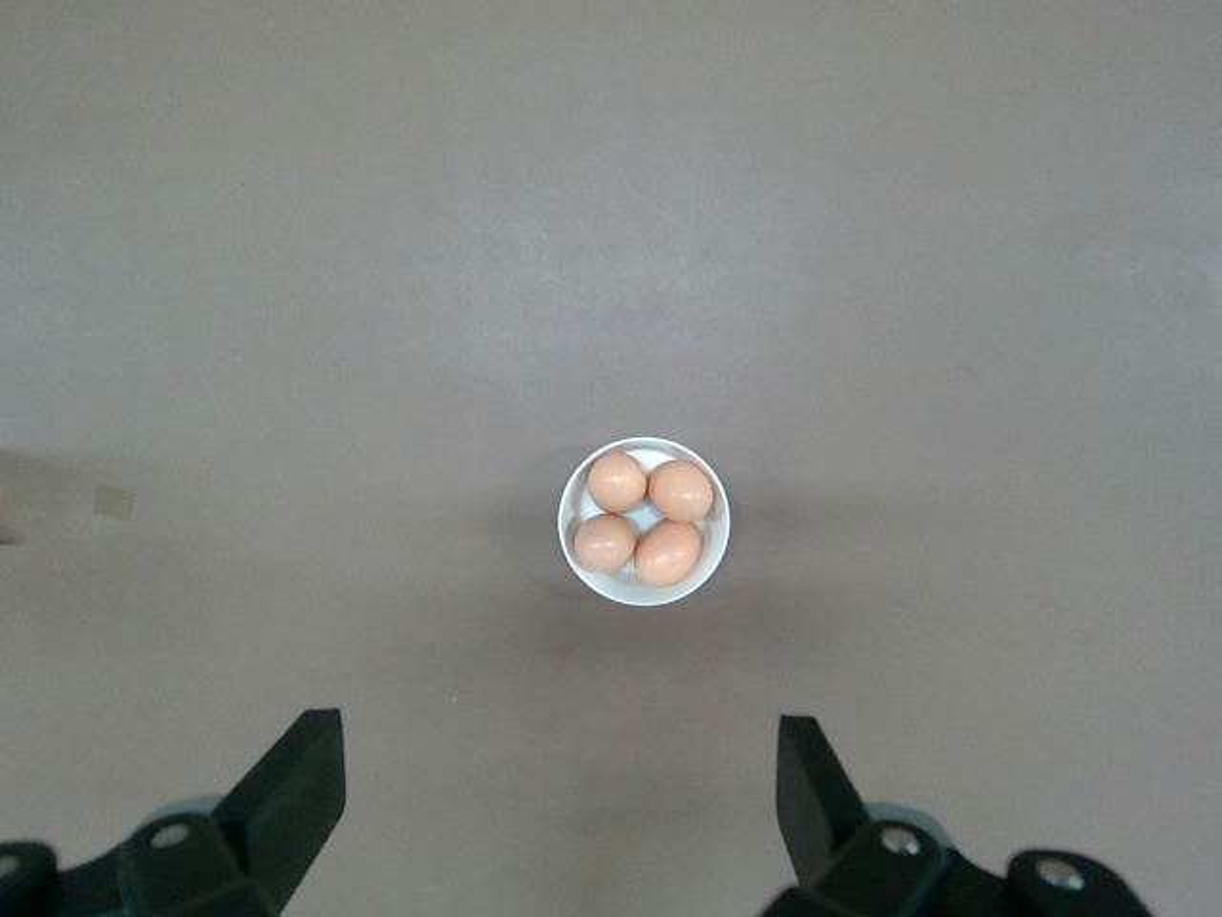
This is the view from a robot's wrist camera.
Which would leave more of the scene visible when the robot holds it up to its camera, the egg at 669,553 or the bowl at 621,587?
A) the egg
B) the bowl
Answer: A) the egg
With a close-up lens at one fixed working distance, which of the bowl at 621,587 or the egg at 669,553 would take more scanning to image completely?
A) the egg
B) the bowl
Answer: B) the bowl
